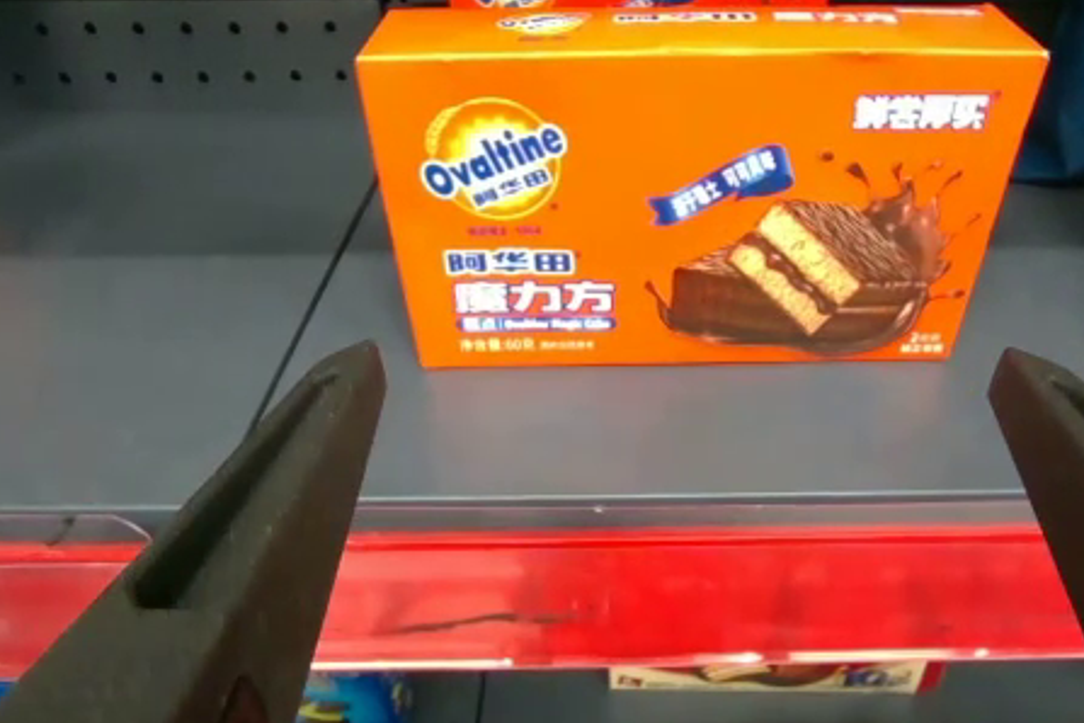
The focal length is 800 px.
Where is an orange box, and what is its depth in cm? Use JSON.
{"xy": [697, 185], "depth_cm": 23.3}
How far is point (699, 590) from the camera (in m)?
0.23
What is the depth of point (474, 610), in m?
0.23
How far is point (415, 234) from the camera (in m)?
0.24
